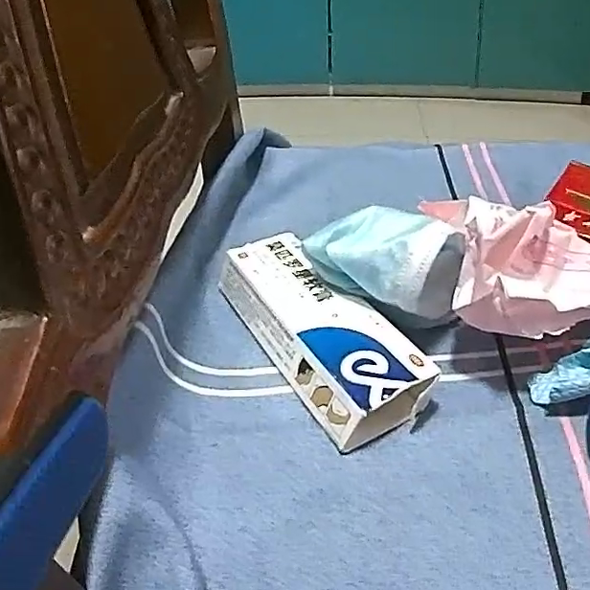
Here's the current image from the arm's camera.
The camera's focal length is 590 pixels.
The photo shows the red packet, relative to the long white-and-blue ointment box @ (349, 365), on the right.
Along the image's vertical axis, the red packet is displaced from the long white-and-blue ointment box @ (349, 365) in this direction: up.
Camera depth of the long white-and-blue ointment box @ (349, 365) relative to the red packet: closer.
